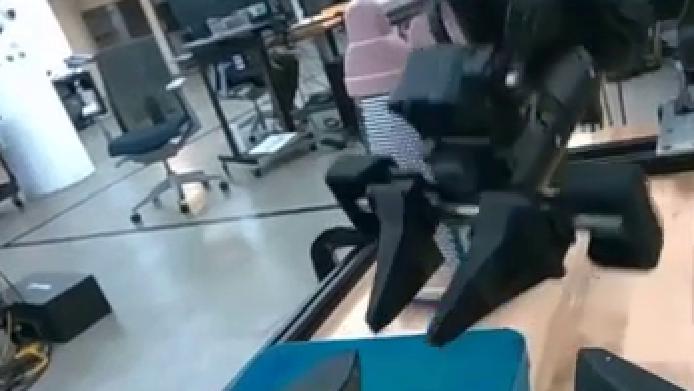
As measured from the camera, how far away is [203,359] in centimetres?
252.3

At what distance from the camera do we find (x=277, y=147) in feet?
15.127

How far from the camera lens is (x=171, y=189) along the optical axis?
195.89 inches

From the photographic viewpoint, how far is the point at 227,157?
478.2cm

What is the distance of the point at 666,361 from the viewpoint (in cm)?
39.5

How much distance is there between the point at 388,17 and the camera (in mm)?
507

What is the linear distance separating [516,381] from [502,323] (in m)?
0.177

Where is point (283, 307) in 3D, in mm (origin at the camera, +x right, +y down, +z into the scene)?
(-261, 477, 2749)

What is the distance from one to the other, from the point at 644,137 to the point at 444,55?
51.4 centimetres

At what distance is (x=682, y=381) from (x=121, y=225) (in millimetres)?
4728

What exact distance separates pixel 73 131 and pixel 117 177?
0.507 meters

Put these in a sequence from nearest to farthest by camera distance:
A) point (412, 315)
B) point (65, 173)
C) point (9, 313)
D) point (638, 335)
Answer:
1. point (638, 335)
2. point (412, 315)
3. point (9, 313)
4. point (65, 173)

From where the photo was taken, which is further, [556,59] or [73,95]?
[73,95]

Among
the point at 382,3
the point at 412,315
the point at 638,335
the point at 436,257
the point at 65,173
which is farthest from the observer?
the point at 65,173

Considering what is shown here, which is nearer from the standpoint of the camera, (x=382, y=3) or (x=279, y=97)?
(x=382, y=3)

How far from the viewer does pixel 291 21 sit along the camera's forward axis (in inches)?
183.84

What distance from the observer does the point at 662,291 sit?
0.468 metres

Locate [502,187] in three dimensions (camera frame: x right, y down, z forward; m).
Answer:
(0.080, -0.004, 0.329)

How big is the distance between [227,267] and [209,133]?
2207 millimetres

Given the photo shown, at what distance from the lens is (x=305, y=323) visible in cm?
59.0

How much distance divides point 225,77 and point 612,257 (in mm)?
4711

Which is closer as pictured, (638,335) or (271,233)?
(638,335)

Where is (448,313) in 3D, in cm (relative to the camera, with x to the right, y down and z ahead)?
(4.8, 5.6, 29.8)
